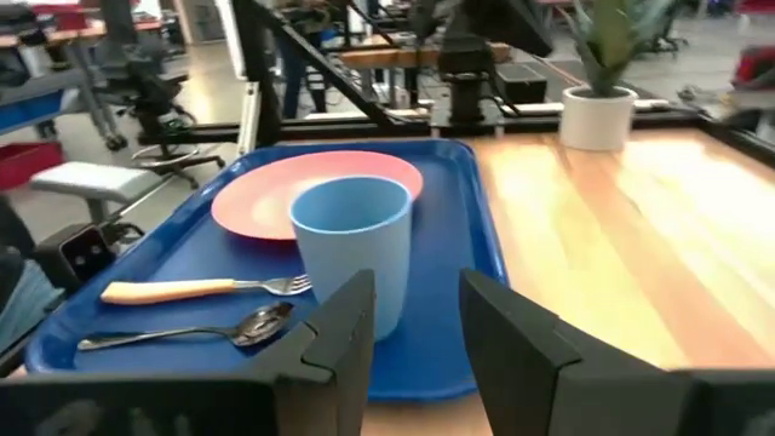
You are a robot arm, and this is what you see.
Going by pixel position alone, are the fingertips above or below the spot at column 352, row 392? The fingertips appear above the spot at column 352, row 392 in the 2D image.
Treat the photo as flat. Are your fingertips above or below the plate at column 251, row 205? In the photo, the fingertips are below the plate at column 251, row 205.
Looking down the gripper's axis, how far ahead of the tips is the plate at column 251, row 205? Close to 0.363 m.
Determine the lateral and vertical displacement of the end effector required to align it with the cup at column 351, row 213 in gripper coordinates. To line the gripper up with the cup at column 351, row 213 in its own frame, it should move 0.039 m left and 0.044 m down.
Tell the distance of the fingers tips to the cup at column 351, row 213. That's about 0.189 m.
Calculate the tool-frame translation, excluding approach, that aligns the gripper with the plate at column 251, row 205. Move the gripper 0.183 m left and 0.100 m down.
